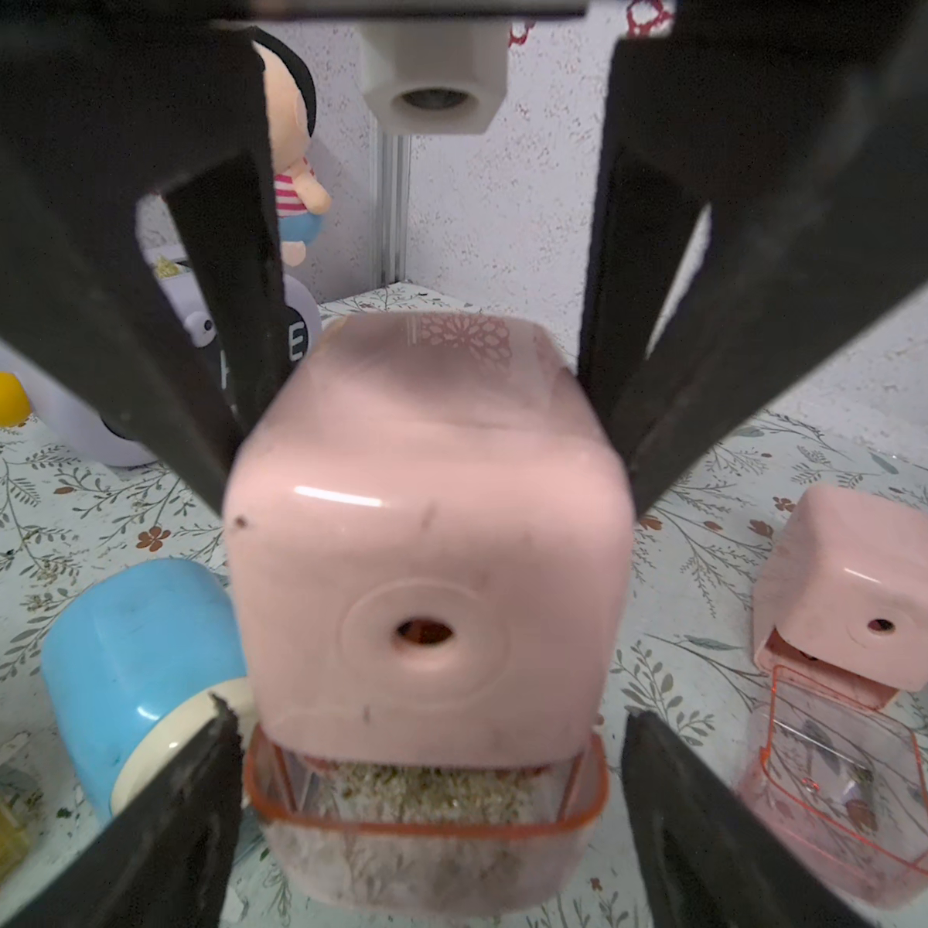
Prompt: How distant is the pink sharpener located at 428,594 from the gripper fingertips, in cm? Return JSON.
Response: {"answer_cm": 4.8}

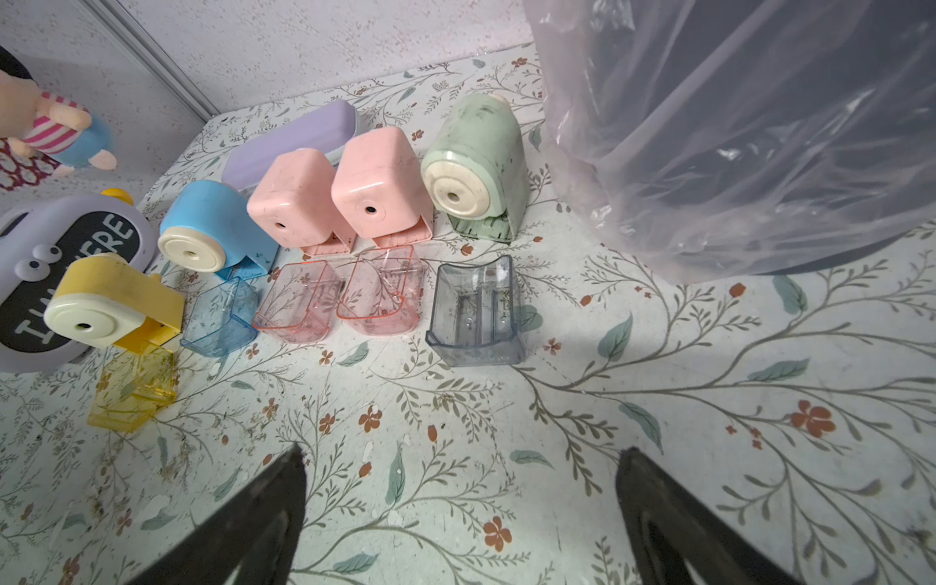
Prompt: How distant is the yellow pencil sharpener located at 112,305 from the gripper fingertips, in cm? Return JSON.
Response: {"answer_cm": 36.5}

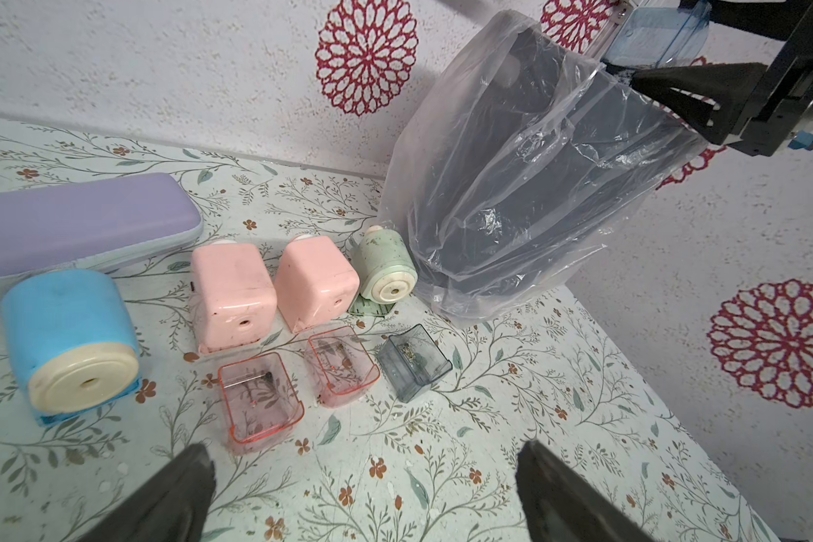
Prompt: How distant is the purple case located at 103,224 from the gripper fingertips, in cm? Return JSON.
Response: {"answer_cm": 29.6}

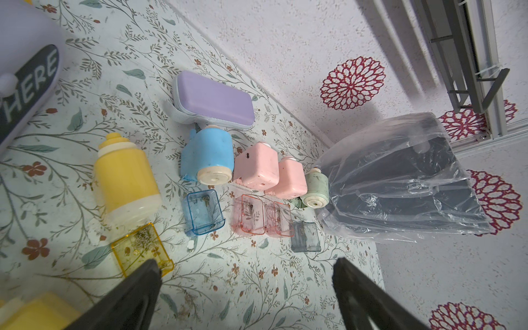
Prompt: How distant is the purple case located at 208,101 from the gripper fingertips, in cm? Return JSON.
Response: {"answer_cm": 27.2}

